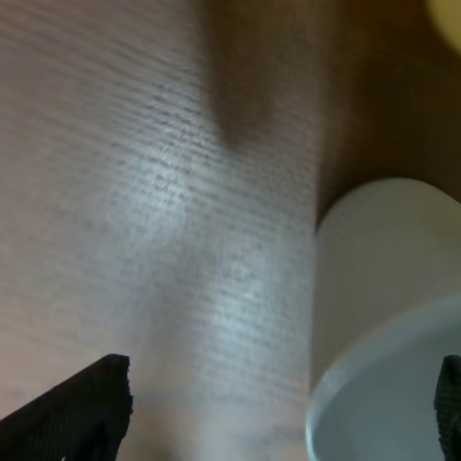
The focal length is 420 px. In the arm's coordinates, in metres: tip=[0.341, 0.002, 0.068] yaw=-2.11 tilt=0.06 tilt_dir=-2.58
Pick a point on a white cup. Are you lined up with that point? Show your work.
White cup: pixel (432, 290)
Spot straight below the gripper: (264, 224)
Offset right in the picture ≈ 0.033 m
Offset up in the picture ≈ 0.025 m, ignoring height (the point only appears below the landing spot because of the viewpoint)
Picture right, in the arm's axes = (cos(yaw), sin(yaw)) = (cos(-2.11), sin(-2.11)) = (-0.513, -0.858)
Picture up, in the arm's axes = (-sin(yaw), cos(yaw)) = (0.858, -0.513)
Move = offset right × picture right + offset up × picture up = 0.033 × (-0.513, -0.858) + 0.025 × (0.858, -0.513) = (0.005, -0.041) m
Target = tip + move = (0.341, 0.002) + (0.005, -0.041) = (0.346, -0.039) m
Distance to move = √(0.005² + (-0.041)²) = 0.041 m
Lined up (within 0.02 m)? 0.041 ≥ 0.02, so no
